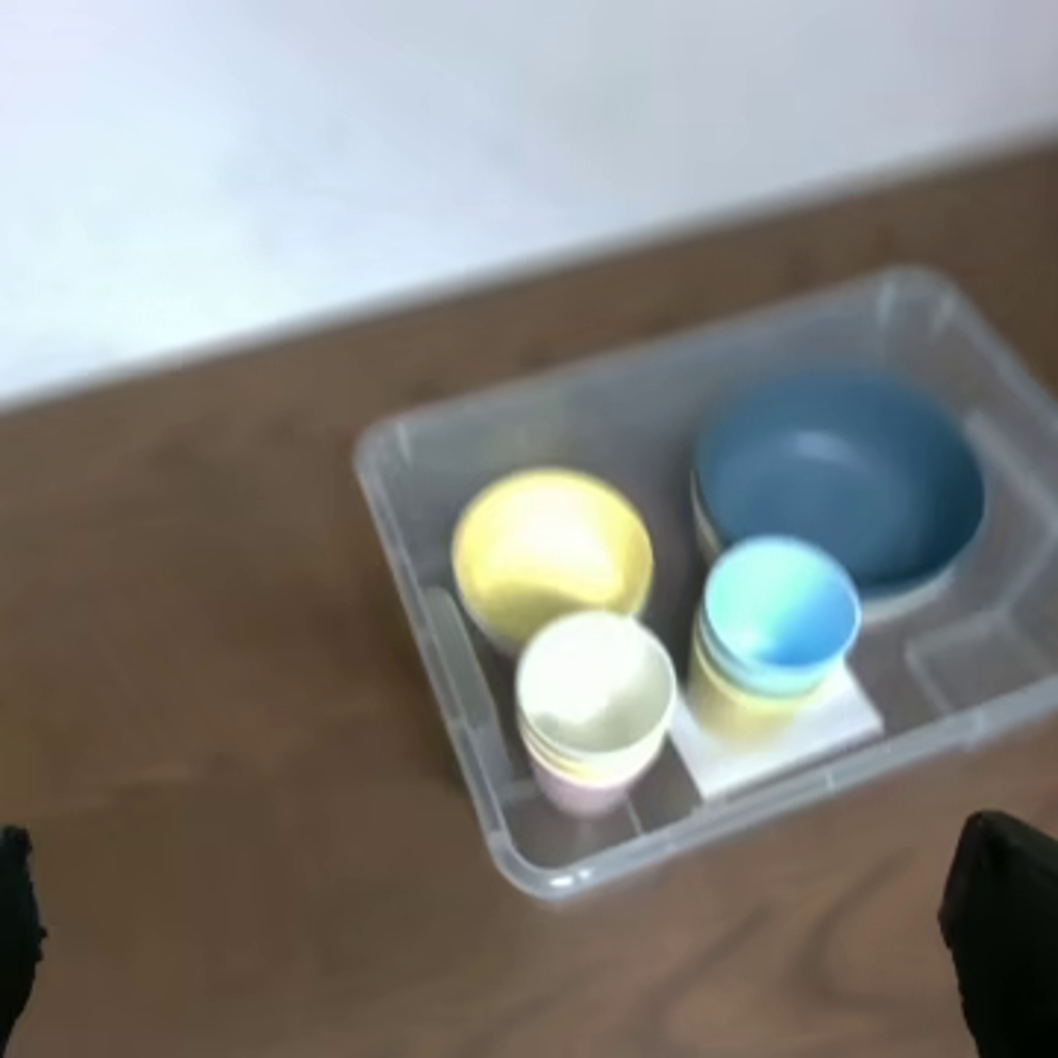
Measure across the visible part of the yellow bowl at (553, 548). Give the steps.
Real span ≈ 12.2 cm
Edge pixels: (457, 579), (643, 524)
Span in pixels = √((643 - 457)² + (579 - 524)²) = 194 px
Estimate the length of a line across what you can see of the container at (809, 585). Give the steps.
Real span ≈ 28.4 cm
Edge pixels: (719, 323), (875, 776)
Span in pixels = √((875 - 719)² + (776 - 323)²) = 479 px
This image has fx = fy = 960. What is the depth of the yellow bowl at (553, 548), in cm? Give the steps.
Distance from the camera = focal length · real span / span in pixels = 960 · 12.2 / 194 = 60.4 cm
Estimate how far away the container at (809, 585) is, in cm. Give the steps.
Distance from the camera = focal length · real span / span in pixels = 960 · 28.4 / 479 = 56.9 cm
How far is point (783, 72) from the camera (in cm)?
72.7
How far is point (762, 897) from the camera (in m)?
0.54
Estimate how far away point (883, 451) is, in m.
0.62
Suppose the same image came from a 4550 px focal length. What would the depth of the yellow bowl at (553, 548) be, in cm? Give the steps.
Distance from the camera = focal length · real span / span in pixels = 4550 · 12.2 / 194 = 286.1 cm
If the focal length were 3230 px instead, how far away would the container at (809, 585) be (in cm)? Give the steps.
Distance from the camera = focal length · real span / span in pixels = 3230 · 28.4 / 479 = 191.5 cm
